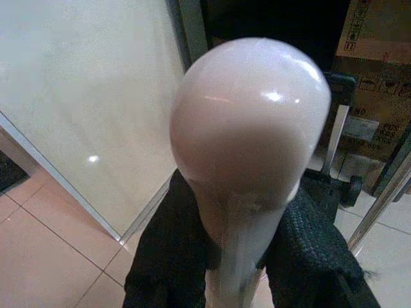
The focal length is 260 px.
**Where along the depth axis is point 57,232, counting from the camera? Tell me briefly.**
Close to 94.2 cm.

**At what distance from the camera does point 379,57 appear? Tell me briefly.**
Somewhere near 66.4 cm.

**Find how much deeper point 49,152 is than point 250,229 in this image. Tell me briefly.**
54.7 cm behind.

